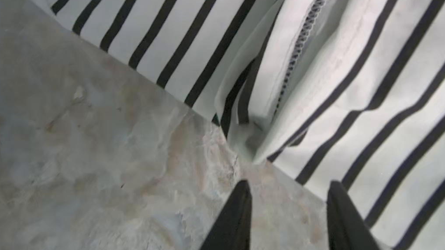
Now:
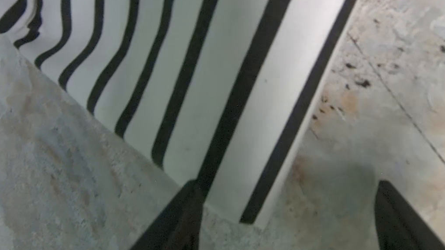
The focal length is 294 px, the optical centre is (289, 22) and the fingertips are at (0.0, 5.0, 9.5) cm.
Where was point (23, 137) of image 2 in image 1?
[128, 214]
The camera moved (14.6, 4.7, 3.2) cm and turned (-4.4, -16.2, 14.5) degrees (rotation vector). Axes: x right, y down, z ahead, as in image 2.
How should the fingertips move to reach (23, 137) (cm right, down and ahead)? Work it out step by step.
Match in image 1: (128, 214)
Lens distortion: small
Without the rotation = (128, 214) rotated by (4.4, 16.2, -14.5) degrees = (270, 190)
Parallax in x = 270 − 23 = 247 px
Pixels from centre = 270 − 289 = -19 px
Depth = (focal length × move right − pixels from centre × move ahead) / parallax = (294 × 14.6 − (-19) × 3.2) / 247 = (4292.4 − (-60.8)) / 247 = 4353.2 / 247 = 17.6 cm
Right of the camera ≈ -16.0 cm
Down from the camera ≈ 6.4 cm
Offset = (right, down, depth) − fingertips = (-16.0, 6.4, 17.6) − (0.0, 5.0, 9.5) = (-16.0, 1.4, 8.1) cm
Between the fingers? no
